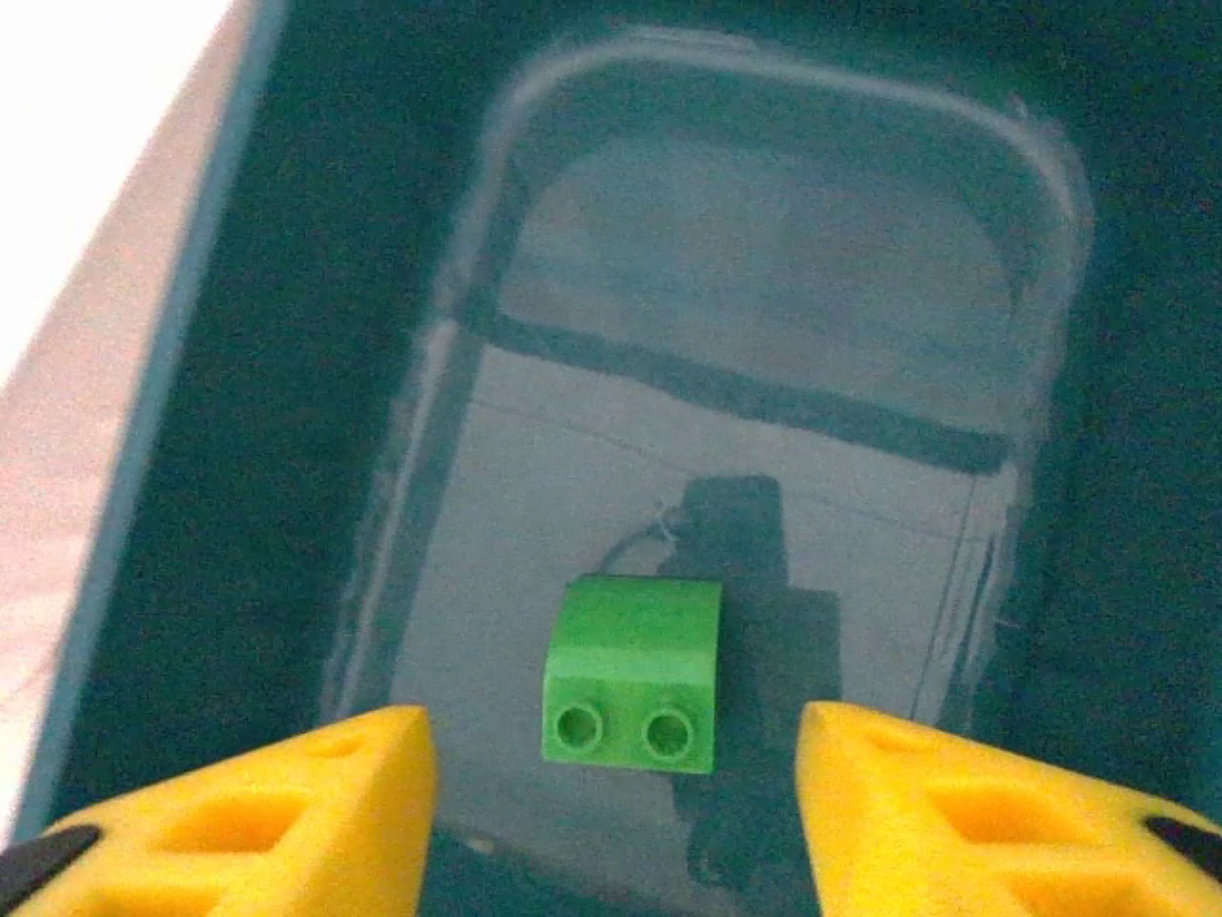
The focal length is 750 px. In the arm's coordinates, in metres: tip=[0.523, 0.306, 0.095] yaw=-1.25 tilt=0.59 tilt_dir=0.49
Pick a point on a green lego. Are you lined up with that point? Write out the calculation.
Green lego: at (634, 673)
Spot straight below the gripper: (639, 686)
Error right in the image: about -0.001 m
Error up in the image: about 0.003 m
Image right, in the arm's axes = (cos(yaw), sin(yaw)) = (cos(-1.25), sin(-1.25)) = (0.315, -0.949)
Image up, in the arm's axes = (-sin(yaw), cos(yaw)) = (0.949, 0.315)
Move = error right * image right + error up * image up = -0.001 * (0.315, -0.949) + 0.003 * (0.949, 0.315) = (0.003, 0.002) m
New position = tip + move = (0.523, 0.306) + (0.003, 0.002) = (0.526, 0.308) m
Length of the move = sqrt(0.003^2 + 0.002^2) = 0.004 m
Lined up (within 0.02 m)? 0.004 < 0.02, so yes
